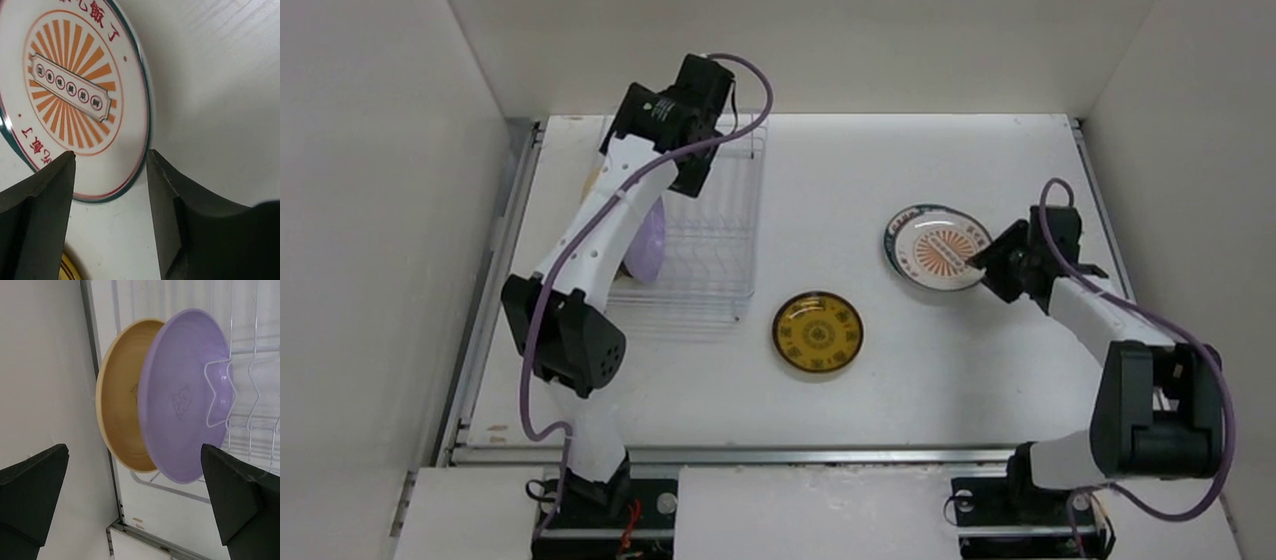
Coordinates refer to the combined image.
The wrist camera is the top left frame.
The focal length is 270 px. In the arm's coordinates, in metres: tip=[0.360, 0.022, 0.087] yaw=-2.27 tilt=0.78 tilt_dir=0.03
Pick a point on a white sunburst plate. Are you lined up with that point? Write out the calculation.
White sunburst plate: at (68, 82)
Spot straight below the gripper: (143, 134)
Error right in the image ≈ -0.070 m
Error up in the image ≈ 0.029 m
Image right, in the arm's axes = (cos(yaw), sin(yaw)) = (cos(-2.27), sin(-2.27)) = (-0.644, -0.765)
Image up, in the arm's axes = (-sin(yaw), cos(yaw)) = (0.765, -0.644)
Move = error right × image right + error up × image up = -0.070 × (-0.644, -0.765) + 0.029 × (0.765, -0.644) = (0.067, 0.035) m
New position = tip + move = (0.360, 0.022) + (0.067, 0.035) = (0.427, 0.057) m
Distance to move = √(0.067² + 0.035²) = 0.076 m
Lined up (within 0.02 m)? 0.076 ≥ 0.02, so no
